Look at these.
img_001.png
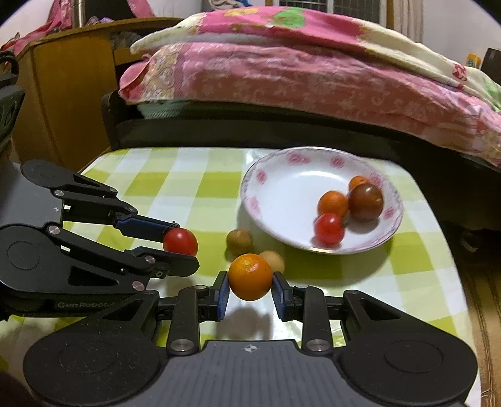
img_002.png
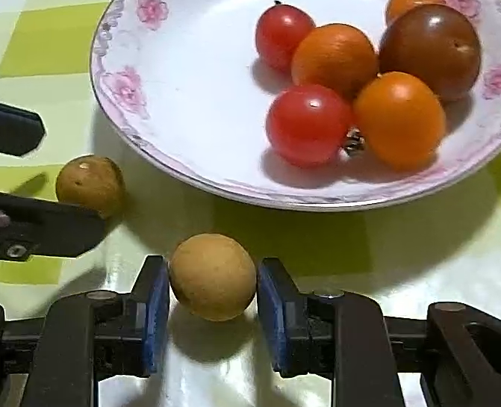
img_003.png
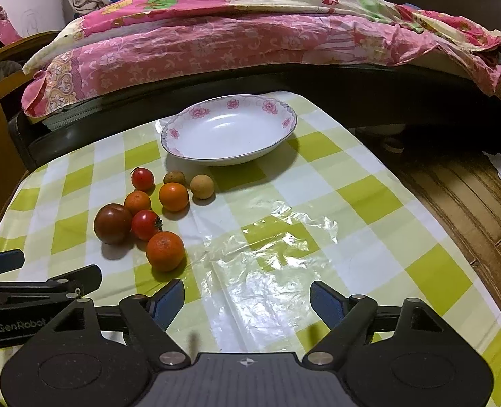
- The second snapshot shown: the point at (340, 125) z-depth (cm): 18.6
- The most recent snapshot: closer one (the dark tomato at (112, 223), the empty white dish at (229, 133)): dark tomato
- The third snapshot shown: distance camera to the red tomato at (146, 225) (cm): 22.5
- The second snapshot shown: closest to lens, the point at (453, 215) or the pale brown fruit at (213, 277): pale brown fruit at (213, 277)
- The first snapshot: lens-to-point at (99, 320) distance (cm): 5.8
